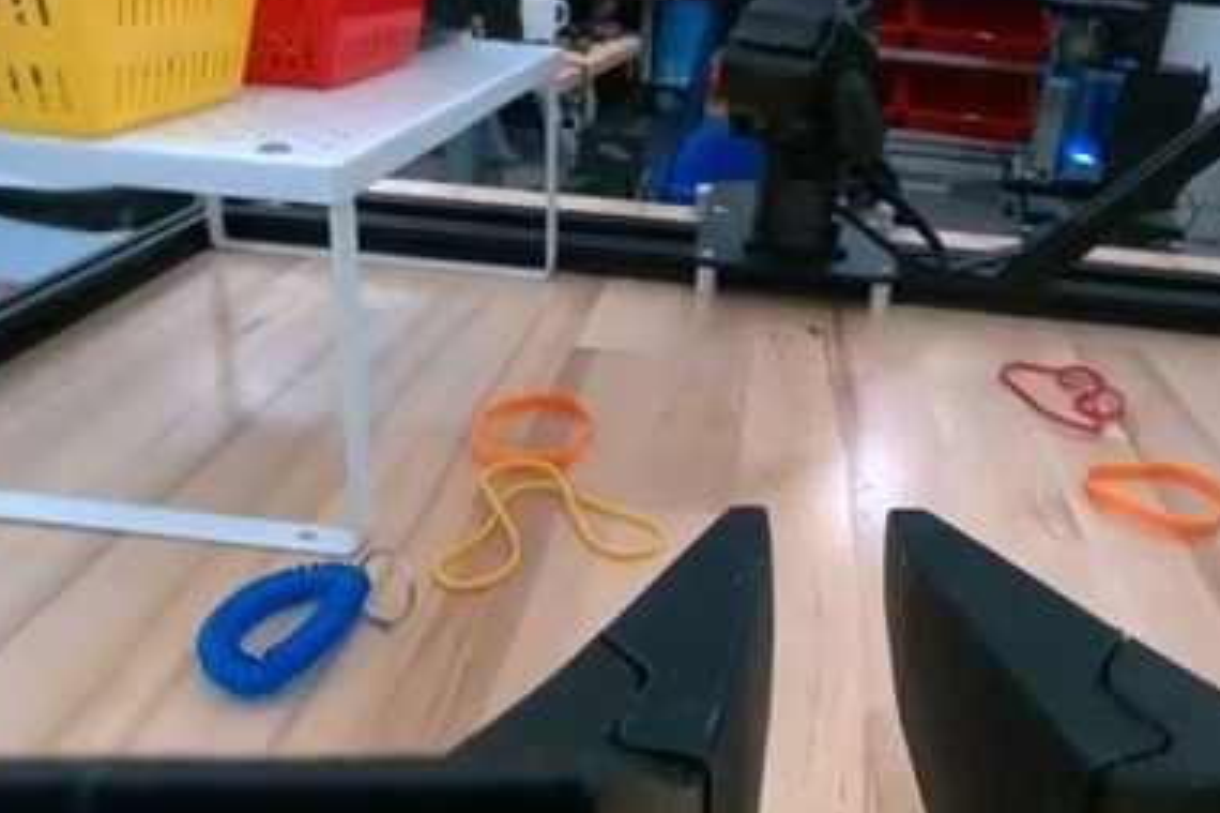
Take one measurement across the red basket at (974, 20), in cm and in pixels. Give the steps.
Real size: about 46.5 cm
Opposite edges: (917, 13), (1048, 29)
Apparent size = sqrt((1048 - 917)^2 + (29 - 13)^2) = 132 px
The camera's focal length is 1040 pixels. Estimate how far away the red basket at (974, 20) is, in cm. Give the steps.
Distance from the camera = focal length * real size / apparent size = 1040 * 46.5 / 132 = 366.4 cm
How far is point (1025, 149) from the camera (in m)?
3.75
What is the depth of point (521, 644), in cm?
32.4
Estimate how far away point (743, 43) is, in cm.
59.2
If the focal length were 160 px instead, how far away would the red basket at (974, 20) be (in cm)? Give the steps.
Distance from the camera = focal length * real size / apparent size = 160 * 46.5 / 132 = 56.4 cm
